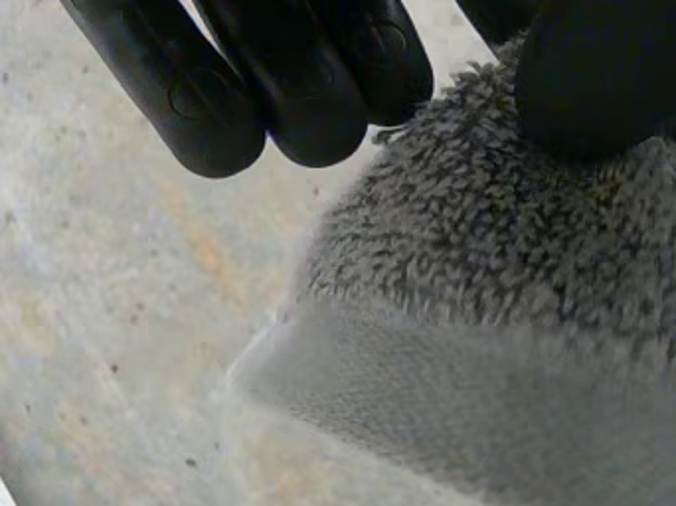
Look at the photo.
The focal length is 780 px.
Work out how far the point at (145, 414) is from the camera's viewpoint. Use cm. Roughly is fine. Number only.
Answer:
61
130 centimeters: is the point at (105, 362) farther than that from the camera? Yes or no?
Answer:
No.
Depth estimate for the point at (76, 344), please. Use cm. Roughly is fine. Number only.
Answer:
62
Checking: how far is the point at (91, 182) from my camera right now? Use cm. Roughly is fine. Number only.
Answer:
62
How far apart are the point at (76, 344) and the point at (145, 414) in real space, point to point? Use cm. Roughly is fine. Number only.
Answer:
8
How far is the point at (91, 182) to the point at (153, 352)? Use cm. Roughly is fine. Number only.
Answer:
14
